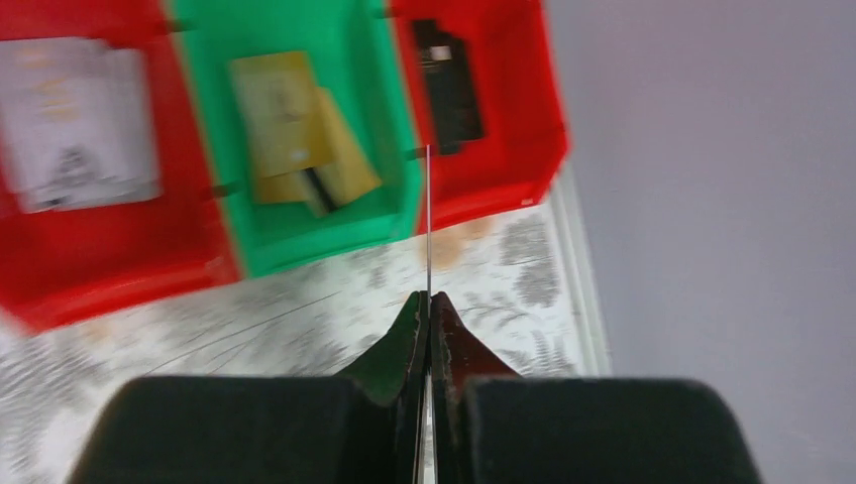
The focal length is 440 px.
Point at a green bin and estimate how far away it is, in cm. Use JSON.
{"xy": [340, 29], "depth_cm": 32.0}
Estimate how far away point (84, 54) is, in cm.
26.4
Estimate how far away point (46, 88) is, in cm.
25.6
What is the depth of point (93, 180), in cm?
26.7
